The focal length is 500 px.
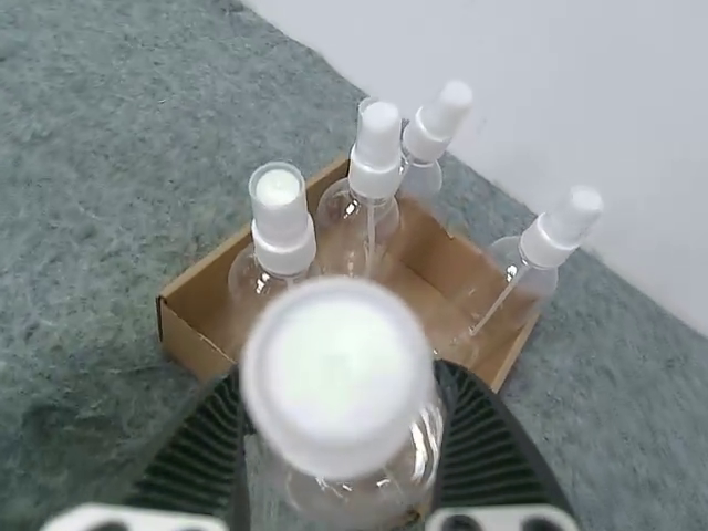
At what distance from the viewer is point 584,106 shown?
0.45m

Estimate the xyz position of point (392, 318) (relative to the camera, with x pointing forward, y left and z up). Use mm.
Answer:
(115, -6, -12)

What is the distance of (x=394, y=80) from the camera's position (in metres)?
0.55

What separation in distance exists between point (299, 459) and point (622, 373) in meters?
0.39

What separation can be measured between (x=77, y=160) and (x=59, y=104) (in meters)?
0.07

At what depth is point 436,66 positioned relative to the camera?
1.683ft

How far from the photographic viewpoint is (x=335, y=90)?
53.4cm

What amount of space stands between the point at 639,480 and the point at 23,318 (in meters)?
0.42

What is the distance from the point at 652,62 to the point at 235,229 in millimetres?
360

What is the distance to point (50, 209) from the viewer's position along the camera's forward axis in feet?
1.14

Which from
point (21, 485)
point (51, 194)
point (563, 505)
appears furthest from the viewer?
point (51, 194)

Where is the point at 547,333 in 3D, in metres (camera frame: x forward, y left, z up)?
(0.405, -0.148, -0.054)

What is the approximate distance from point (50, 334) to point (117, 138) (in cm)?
19.0

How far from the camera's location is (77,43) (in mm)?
460

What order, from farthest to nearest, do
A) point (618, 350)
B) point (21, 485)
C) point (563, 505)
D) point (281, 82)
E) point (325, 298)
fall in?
point (281, 82) > point (618, 350) > point (21, 485) > point (325, 298) > point (563, 505)

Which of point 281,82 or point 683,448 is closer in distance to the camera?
point 683,448

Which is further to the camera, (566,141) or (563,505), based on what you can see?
(566,141)

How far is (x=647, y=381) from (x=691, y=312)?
123 mm

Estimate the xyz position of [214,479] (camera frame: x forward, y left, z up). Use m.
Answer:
(0.087, 0.026, -0.037)

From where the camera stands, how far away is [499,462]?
8.9cm

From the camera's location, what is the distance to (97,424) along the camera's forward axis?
26.1 centimetres

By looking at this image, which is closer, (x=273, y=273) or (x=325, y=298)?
(x=325, y=298)

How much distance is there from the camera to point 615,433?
0.38 meters
